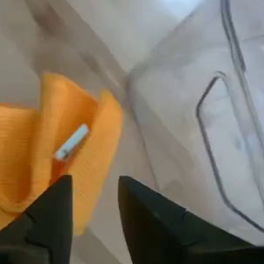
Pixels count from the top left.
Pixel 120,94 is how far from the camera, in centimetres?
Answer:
About 22.2 cm.
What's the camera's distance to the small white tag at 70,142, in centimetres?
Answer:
About 13.3 cm.
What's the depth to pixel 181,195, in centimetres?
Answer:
Somewhere near 23.4 cm.
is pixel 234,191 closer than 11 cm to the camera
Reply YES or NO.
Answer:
NO.
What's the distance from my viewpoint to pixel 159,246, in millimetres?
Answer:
70 mm from the camera.
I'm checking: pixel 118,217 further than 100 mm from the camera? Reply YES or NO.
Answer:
YES.
